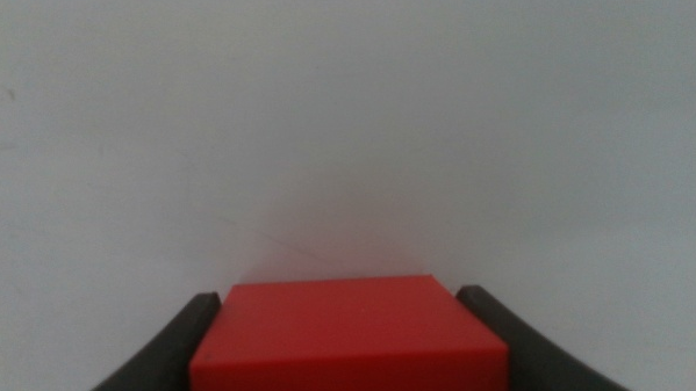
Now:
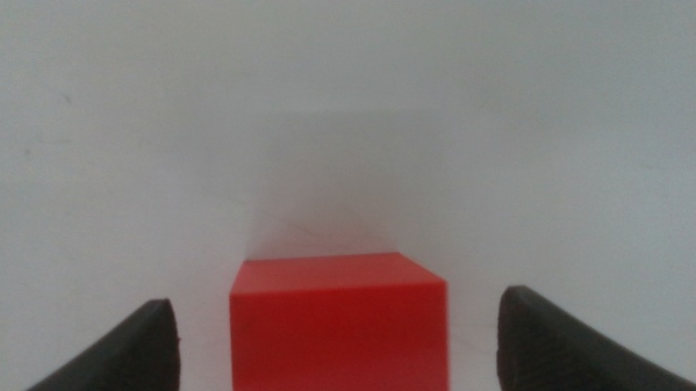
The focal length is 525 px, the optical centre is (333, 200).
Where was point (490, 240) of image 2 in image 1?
[544, 261]
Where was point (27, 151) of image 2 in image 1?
out of view
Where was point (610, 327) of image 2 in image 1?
[694, 366]
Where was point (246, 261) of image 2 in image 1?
[236, 287]
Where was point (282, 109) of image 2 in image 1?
[278, 101]
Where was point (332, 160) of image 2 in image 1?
[342, 164]
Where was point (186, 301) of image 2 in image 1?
hidden
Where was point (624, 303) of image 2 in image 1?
out of view
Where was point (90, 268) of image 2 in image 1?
[44, 304]
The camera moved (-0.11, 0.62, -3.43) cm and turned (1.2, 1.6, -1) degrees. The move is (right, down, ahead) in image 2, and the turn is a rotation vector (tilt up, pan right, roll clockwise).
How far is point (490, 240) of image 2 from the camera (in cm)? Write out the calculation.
In image 1: (544, 261)
Lens distortion: small
With the camera's turn undone = (544, 261) rotated by (-1.2, -1.6, 1) degrees = (527, 275)
Disparity in x = 527 - 490 = 37 px
Pixels from centre = 527 - 333 = 194 px
Depth = (focal length × move right - pixels from centre × move ahead) / disparity = (525 × (-0.11) - 194 × (-3.43)) / 37 = (-57.75 - (-665.42)) / 37 = 607.67 / 37 = 16.4 cm
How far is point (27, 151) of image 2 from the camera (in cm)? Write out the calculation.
In image 1: out of view, so can't triangulate
Depth ≈ 16.2 cm
